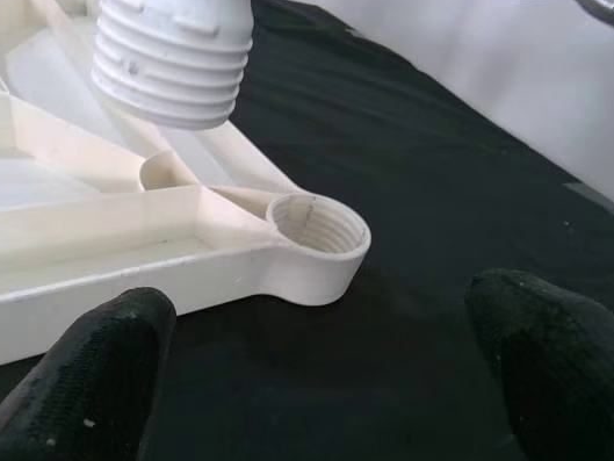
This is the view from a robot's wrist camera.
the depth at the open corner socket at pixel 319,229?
Looks like 0.293 metres.

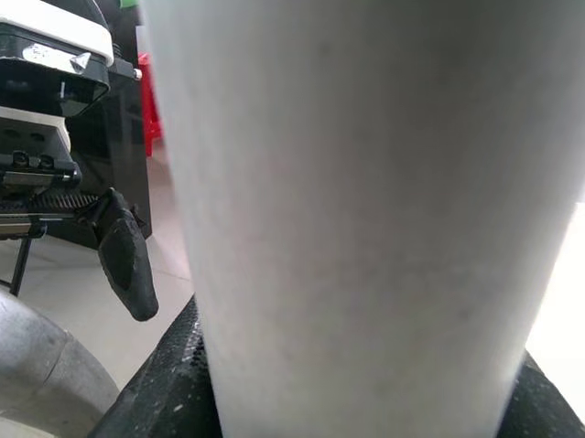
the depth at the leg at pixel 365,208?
Looks like 0.048 metres.

